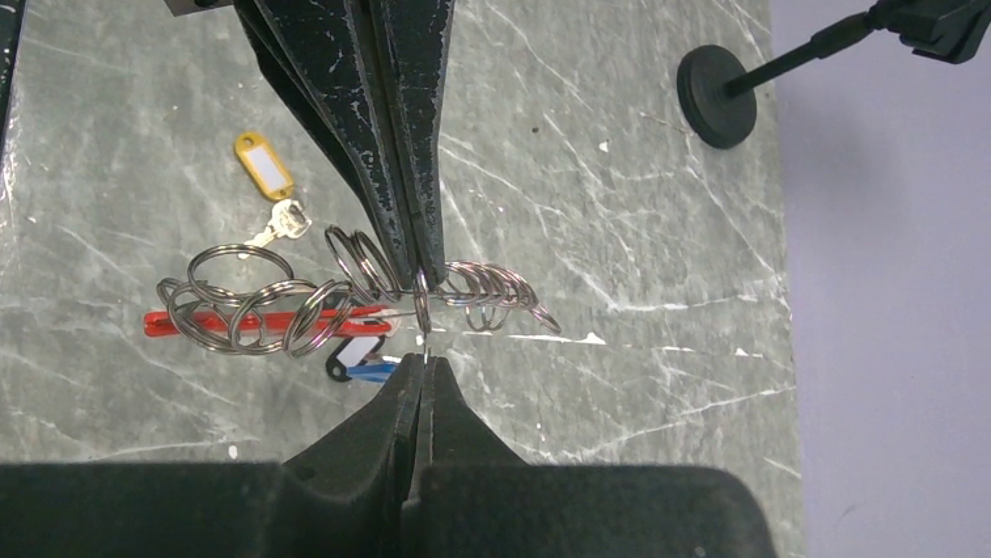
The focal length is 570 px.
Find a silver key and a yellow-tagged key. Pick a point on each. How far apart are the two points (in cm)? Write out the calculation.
Silver key: at (287, 225), depth ≈ 37.3 cm
Yellow-tagged key: at (257, 155), depth ≈ 36.7 cm
Difference across the image ≈ 4.9 cm
Depth difference = 37.3 - 36.7 = 0.6 cm
Distance = √(difference across the image² + depth difference²) = √(4.9² + 0.6²) = 4.9 cm
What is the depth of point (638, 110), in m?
0.548
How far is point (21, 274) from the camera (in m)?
0.303
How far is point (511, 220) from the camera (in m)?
0.460
